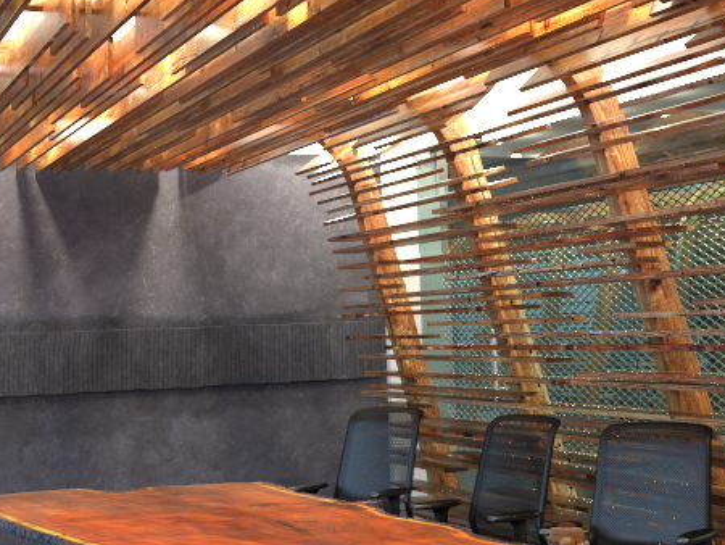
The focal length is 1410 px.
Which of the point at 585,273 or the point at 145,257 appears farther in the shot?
the point at 145,257

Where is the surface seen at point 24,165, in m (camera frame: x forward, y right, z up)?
(10.44, -2.45, 0.78)

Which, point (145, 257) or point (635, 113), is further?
point (145, 257)

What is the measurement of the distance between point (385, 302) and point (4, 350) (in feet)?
9.42

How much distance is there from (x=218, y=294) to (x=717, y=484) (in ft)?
17.0

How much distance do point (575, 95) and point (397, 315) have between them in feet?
9.29

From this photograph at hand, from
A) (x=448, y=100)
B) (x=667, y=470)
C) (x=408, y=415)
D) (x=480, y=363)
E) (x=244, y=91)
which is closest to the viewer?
(x=667, y=470)

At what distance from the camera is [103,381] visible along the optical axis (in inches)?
435

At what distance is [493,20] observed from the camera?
19.2 feet

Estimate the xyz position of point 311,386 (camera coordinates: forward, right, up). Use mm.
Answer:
(11672, -397, -869)

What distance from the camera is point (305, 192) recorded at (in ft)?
38.4

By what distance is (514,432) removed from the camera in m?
7.61

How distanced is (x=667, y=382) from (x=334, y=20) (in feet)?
8.42

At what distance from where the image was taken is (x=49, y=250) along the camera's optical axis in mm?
10942

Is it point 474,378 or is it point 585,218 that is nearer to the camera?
point 474,378

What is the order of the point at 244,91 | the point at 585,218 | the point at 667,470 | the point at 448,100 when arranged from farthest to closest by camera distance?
the point at 585,218 > the point at 448,100 > the point at 244,91 > the point at 667,470

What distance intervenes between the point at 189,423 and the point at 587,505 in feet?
13.6

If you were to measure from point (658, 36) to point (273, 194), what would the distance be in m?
6.00

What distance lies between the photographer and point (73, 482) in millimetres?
10967

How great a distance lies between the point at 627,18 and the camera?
602cm

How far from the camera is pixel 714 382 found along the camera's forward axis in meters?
6.82

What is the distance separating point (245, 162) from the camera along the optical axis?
11.0m

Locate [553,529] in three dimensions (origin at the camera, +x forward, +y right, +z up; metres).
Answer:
(4.90, 0.63, -0.82)
